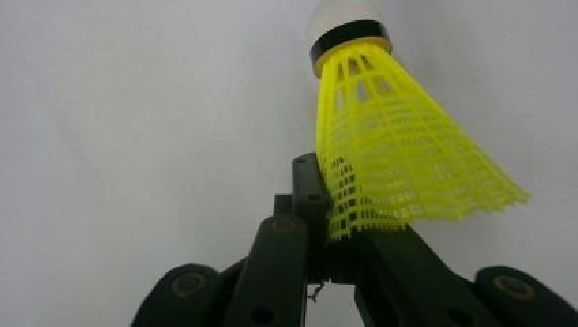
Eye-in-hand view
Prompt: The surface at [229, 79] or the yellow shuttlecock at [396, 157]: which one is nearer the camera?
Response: The yellow shuttlecock at [396, 157].

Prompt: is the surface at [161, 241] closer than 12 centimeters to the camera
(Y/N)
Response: N.

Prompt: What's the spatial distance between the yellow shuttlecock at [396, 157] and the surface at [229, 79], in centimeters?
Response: 11 centimeters.

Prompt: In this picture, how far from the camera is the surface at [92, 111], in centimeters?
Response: 16 centimeters.

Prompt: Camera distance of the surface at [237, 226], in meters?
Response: 0.16 meters.

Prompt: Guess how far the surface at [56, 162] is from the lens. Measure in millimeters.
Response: 166 millimeters.

